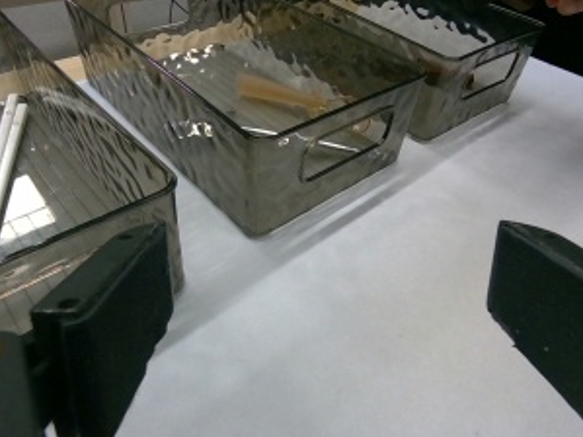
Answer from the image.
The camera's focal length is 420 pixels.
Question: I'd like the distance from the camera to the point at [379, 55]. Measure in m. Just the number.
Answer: 0.313

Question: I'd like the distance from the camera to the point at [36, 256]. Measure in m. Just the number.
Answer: 0.156

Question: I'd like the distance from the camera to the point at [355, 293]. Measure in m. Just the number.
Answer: 0.245

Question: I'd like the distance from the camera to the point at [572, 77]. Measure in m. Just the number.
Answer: 0.490

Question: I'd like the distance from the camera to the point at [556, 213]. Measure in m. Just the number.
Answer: 0.312

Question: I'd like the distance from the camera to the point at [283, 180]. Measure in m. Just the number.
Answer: 0.247

